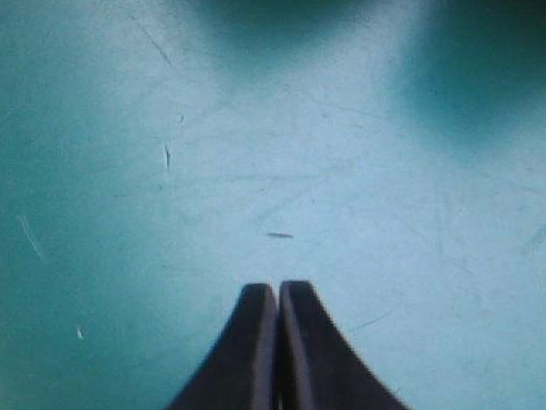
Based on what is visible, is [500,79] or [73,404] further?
[500,79]

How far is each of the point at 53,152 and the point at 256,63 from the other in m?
0.086

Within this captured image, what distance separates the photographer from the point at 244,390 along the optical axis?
3.20 inches

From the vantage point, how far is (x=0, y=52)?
0.785 ft

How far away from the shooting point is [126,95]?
0.239 meters

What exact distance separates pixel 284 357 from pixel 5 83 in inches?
7.37

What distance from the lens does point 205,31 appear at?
0.250 meters

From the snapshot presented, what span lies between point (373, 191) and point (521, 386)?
85mm

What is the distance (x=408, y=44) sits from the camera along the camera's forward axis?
0.846ft

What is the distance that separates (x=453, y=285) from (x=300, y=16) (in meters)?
0.124

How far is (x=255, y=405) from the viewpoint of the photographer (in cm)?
7.8

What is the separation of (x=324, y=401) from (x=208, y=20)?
0.668 ft

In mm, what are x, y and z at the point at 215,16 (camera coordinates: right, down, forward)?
(-24, -78, 253)

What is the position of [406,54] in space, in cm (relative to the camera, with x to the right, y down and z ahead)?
(5.6, -6.3, 25.6)

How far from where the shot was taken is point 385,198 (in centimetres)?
23.8

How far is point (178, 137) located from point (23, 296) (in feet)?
0.257

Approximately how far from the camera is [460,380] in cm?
22.1

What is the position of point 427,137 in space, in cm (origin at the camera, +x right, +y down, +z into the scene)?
(6.2, -2.7, 24.7)

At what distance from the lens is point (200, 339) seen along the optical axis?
217 millimetres
